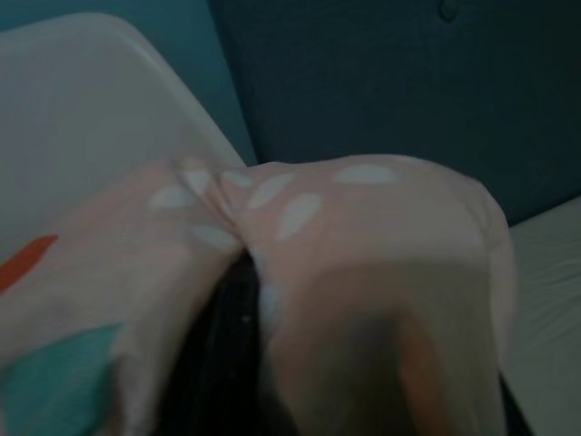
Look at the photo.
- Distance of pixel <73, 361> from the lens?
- Around 6.3 cm
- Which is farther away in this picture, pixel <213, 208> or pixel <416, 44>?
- Pixel <416, 44>
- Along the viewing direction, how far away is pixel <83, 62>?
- Around 29.7 cm
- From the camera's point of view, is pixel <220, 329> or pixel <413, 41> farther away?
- Pixel <413, 41>
